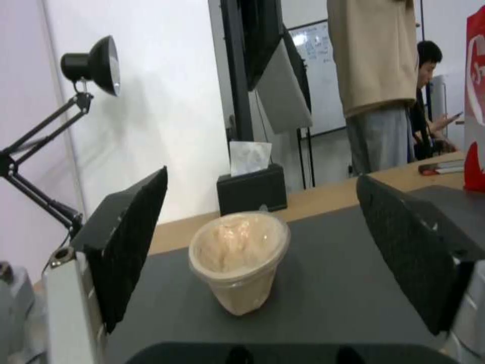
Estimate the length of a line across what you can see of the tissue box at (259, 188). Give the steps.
Real size ≈ 19.7 cm
Edges: (217, 194), (285, 185)
Size in the image = sqrt((285 - 217)^2 + (194 - 185)^2) = 69 px
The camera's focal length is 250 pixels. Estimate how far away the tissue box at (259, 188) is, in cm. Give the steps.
Depth = focal length * real size / size in the image = 250 * 19.7 / 69 = 71.4 cm
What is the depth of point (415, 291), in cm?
8.9
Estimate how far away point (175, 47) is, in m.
0.83
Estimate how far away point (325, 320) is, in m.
0.29
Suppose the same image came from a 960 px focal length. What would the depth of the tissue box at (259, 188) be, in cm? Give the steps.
Depth = focal length * real size / size in the image = 960 * 19.7 / 69 = 274.1 cm
